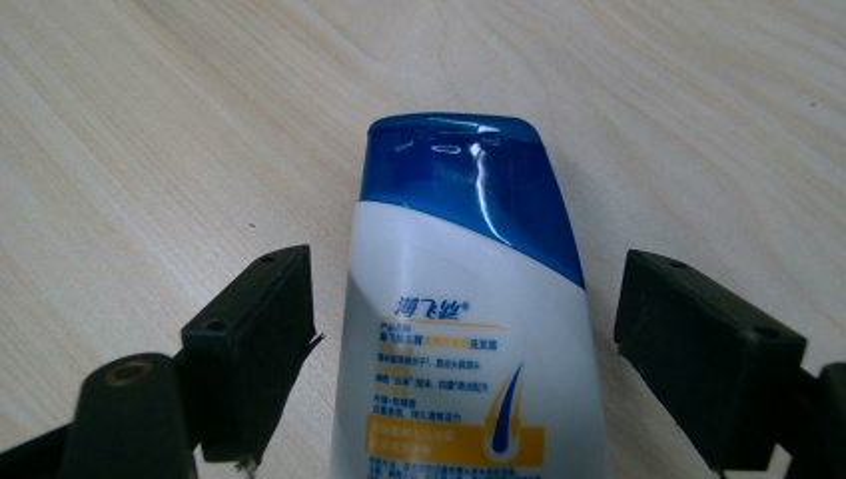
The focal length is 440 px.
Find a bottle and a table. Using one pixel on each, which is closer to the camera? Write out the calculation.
Bottle: at (469, 330), depth ≈ 8.5 cm
Table: at (148, 120), depth ≈ 14.3 cm
Depths: 8.5 < 14.3
Closer to the camera: bottle
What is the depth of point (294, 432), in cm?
12.1
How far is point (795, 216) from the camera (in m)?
0.12
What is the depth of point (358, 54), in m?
0.14
